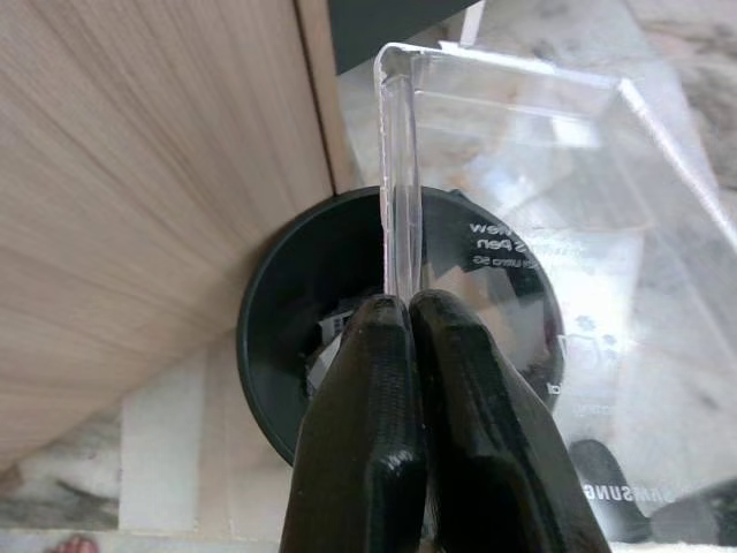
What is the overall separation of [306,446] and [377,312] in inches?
0.99

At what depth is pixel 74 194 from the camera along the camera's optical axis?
0.27m

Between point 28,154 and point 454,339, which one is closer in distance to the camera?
point 454,339

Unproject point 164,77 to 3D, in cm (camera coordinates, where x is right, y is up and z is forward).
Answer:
(-10.8, 10.0, 24.3)

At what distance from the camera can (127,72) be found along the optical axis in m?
0.23

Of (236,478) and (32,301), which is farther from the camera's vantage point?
(236,478)

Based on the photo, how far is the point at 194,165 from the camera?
0.31m

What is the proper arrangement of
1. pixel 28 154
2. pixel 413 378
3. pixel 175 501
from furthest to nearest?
pixel 175 501 → pixel 28 154 → pixel 413 378

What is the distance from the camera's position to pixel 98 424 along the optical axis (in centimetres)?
64.0

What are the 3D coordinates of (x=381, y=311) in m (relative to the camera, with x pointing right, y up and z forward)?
(0.002, -0.007, 0.079)

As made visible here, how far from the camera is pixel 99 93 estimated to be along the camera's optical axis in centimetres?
22.7

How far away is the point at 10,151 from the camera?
22.3 centimetres

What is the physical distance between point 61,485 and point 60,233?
0.51 m

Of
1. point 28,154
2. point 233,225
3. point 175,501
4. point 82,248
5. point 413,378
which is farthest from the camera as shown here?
point 175,501

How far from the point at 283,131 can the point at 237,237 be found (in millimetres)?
131

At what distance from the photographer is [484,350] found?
6.8cm

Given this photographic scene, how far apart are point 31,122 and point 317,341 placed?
1.257ft

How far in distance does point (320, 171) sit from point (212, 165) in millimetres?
120

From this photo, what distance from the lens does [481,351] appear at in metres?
0.07

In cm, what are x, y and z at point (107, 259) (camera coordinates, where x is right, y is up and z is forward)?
(-19.3, 0.7, 34.0)

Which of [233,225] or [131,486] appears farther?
[131,486]

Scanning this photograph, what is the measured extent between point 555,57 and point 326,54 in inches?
27.08

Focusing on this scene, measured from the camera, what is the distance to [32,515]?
24.07 inches
